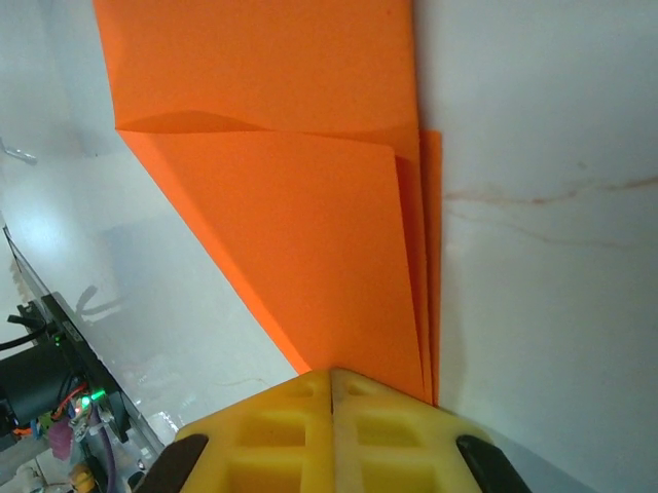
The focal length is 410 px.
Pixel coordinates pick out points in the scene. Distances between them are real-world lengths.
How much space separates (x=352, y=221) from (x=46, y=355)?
41.1 centimetres

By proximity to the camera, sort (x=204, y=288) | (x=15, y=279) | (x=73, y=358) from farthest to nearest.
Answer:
(x=15, y=279) > (x=73, y=358) > (x=204, y=288)

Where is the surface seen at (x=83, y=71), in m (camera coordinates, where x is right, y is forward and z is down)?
(-0.088, 0.145, -0.064)

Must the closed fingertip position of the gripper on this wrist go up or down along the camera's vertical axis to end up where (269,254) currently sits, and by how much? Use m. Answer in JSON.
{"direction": "up", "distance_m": 0.032}

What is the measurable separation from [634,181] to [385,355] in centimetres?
5.0

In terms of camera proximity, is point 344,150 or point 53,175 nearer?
point 344,150

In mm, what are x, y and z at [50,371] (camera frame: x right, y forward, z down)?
(-250, 362, 113)

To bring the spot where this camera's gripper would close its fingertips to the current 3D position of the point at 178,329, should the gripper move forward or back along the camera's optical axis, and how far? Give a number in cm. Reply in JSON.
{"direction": "forward", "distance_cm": 7.1}

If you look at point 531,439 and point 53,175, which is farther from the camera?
point 53,175

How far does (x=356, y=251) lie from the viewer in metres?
0.072

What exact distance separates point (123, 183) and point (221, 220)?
0.240 ft

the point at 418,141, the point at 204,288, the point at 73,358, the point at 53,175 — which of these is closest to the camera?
the point at 418,141

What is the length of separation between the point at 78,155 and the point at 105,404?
10.53 inches

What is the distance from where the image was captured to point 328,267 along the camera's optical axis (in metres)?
0.079

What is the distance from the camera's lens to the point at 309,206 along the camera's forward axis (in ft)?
0.251

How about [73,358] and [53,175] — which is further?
[73,358]

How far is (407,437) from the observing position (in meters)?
0.072

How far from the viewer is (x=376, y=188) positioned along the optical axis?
63 mm

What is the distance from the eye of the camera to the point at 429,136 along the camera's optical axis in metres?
0.056

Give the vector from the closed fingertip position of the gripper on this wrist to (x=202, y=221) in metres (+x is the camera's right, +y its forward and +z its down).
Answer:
(-0.036, 0.017, -0.041)

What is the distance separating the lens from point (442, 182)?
0.057 metres

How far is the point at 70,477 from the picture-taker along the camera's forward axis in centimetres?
64.5

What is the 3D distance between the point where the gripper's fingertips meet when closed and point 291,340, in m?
0.016

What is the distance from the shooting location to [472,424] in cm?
6.7

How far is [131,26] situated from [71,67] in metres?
0.073

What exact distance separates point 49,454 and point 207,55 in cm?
142.7

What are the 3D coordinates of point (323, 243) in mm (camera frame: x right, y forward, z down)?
(-1, 78, -1)
